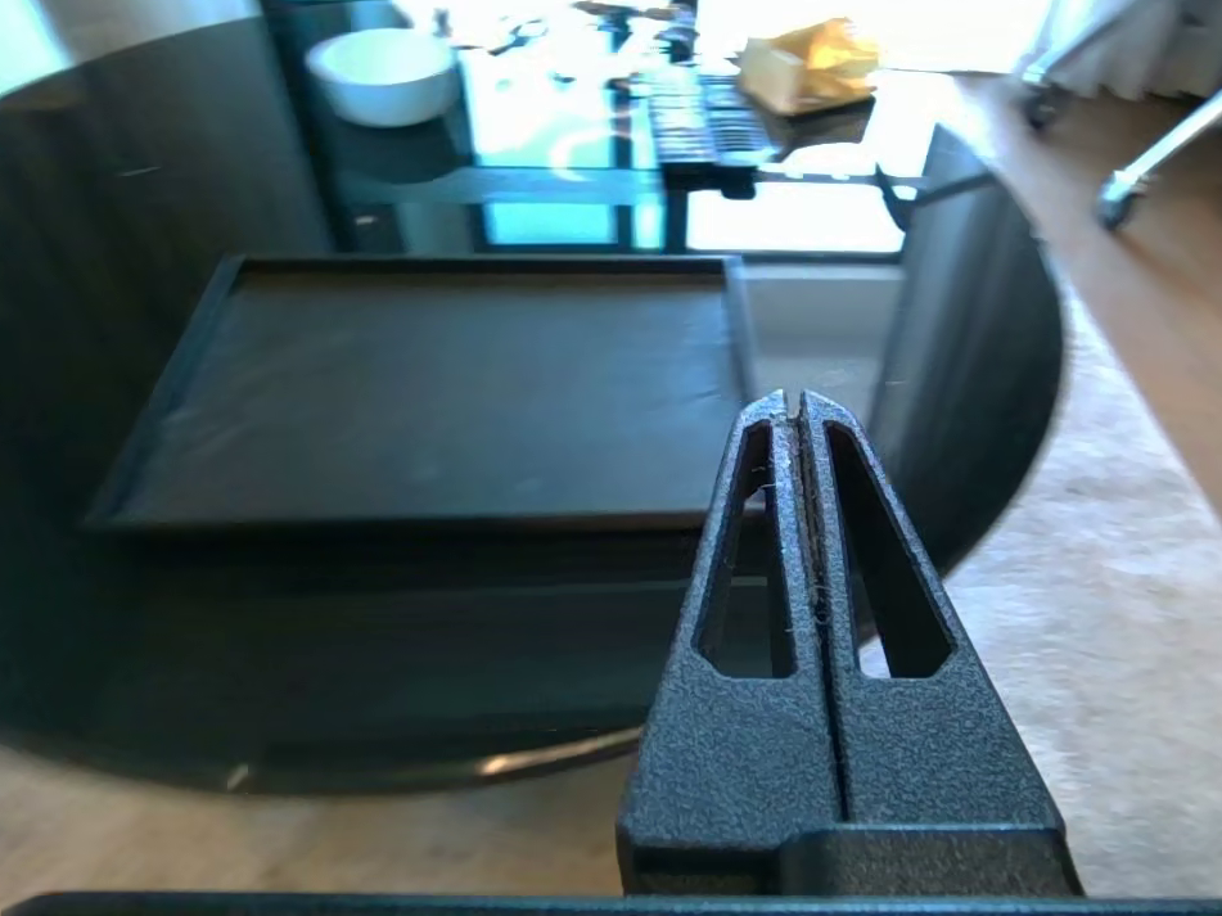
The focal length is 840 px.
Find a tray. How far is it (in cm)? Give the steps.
Location: (397, 391)
Endpoints: (152, 394), (753, 390)
Span in the image = √((753 − 152)² + (394 − 390)²) = 601 px
Actual span ≈ 37.0 cm
Distance = focal length × actual span / span in the image = 840 × 37.0 / 601 = 51.7 cm
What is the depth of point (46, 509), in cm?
44.4
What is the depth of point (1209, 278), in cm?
153.5
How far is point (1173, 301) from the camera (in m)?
1.47
